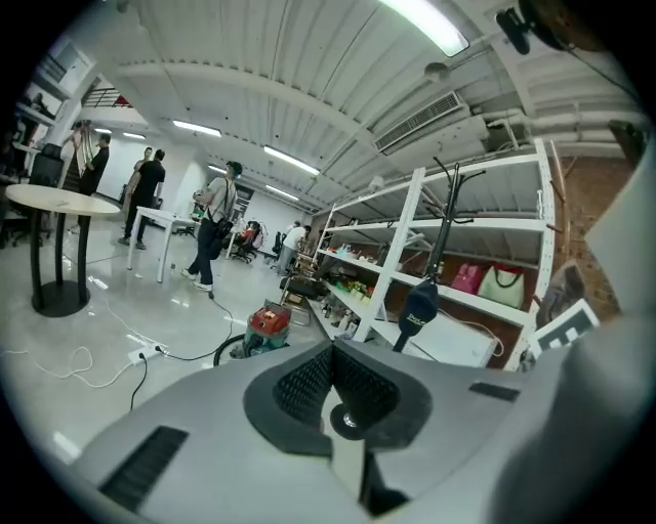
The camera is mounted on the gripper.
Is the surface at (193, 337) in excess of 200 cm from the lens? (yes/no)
No.

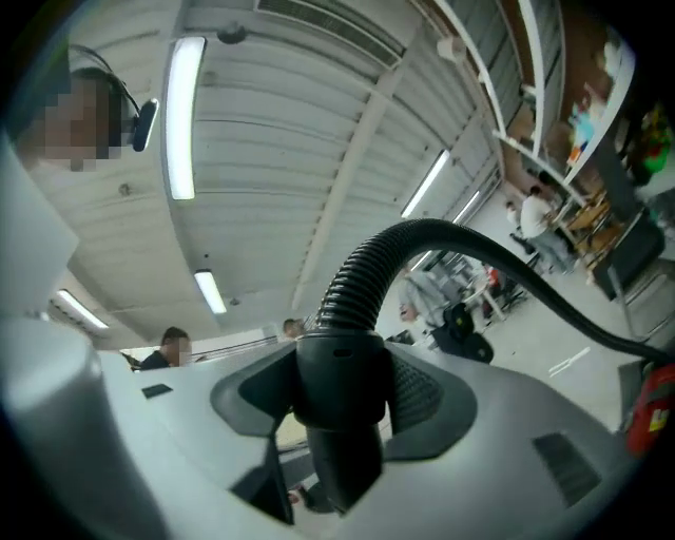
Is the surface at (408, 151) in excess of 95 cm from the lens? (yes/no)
Yes.

